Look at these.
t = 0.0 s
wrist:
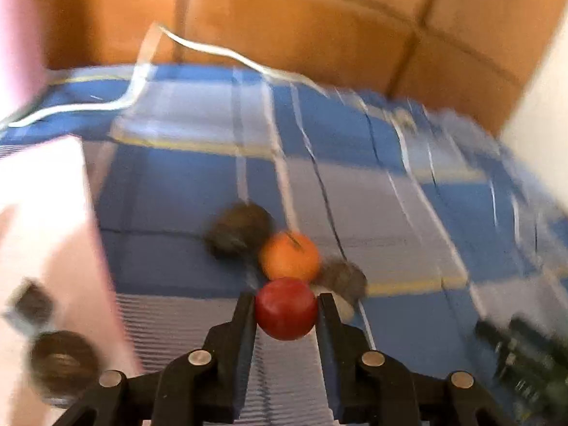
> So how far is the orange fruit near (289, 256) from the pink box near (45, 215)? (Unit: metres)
0.193 meters
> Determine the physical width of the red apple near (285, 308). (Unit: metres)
0.023 meters
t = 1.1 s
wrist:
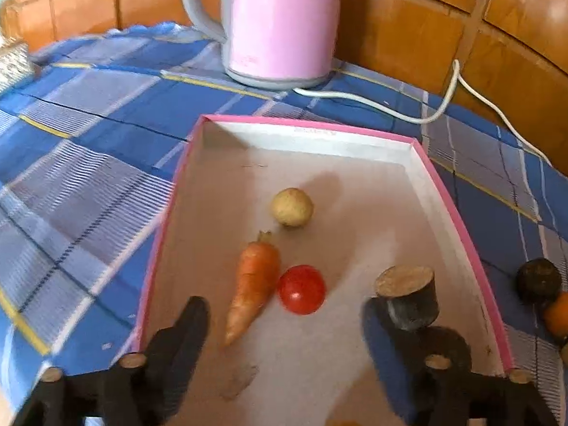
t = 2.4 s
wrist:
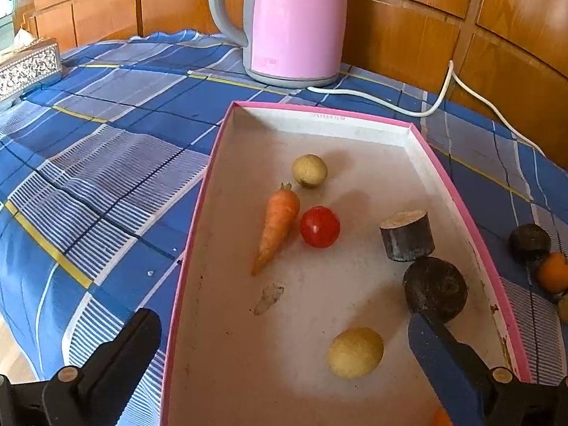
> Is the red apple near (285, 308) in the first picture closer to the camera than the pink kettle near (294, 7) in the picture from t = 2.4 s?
Yes
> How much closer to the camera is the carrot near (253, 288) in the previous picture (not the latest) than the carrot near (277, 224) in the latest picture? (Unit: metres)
0.037 meters
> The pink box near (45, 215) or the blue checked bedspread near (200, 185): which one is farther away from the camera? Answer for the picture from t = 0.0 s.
The blue checked bedspread
